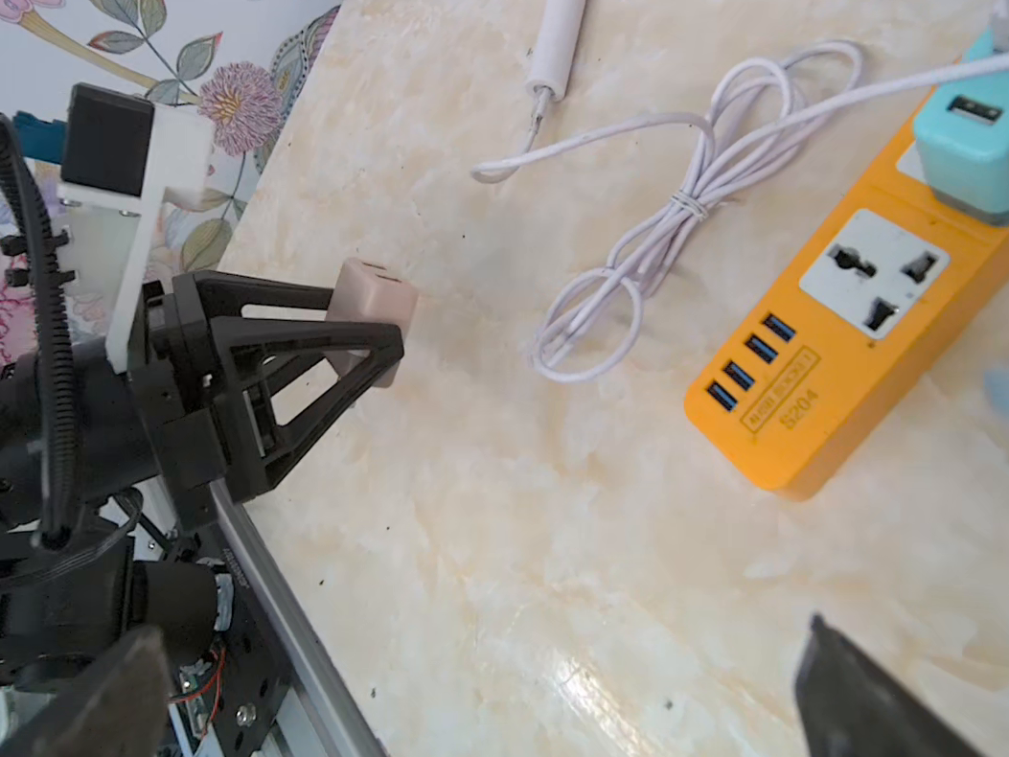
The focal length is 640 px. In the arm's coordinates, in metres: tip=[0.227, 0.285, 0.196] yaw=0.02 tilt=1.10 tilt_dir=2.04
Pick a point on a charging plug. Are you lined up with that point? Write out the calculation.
Charging plug: pixel (1003, 126)
Going straight down, the gripper lands at: (831, 668)
Offset right in the image ≈ 0.088 m
Offset up in the image ≈ 0.119 m
Image right, in the arm's axes = (cos(yaw), sin(yaw)) = (cos(0.02), sin(0.02)) = (1.000, 0.020)
Image up, in the arm's axes = (-sin(yaw), cos(yaw)) = (-0.020, 1.000)
Move = offset right · image right + offset up · image up = 0.088 · (1.000, 0.020) + 0.119 · (-0.020, 1.000) = (0.086, 0.121) m
Target = tip + move = (0.227, 0.285) + (0.086, 0.121) = (0.313, 0.406) m
Distance to move = √(0.086² + 0.121²) = 0.148 m
Lined up (within 0.02 m)? 0.148 ≥ 0.02, so no
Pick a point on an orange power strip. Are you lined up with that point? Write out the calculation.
Orange power strip: pixel (901, 265)
Going straight down, the gripper lands at: (831, 668)
Offset right in the image ≈ 0.055 m
Offset up in the image ≈ 0.112 m
Image right, in the arm's axes = (cos(yaw), sin(yaw)) = (cos(0.02), sin(0.02)) = (1.000, 0.020)
Image up, in the arm's axes = (-sin(yaw), cos(yaw)) = (-0.020, 1.000)
Move = offset right · image right + offset up · image up = 0.055 · (1.000, 0.020) + 0.112 · (-0.020, 1.000) = (0.053, 0.113) m
Target = tip + move = (0.227, 0.285) + (0.053, 0.113) = (0.280, 0.398) m
Distance to move = √(0.053² + 0.113²) = 0.125 m
Lined up (within 0.02 m)? 0.125 ≥ 0.02, so no
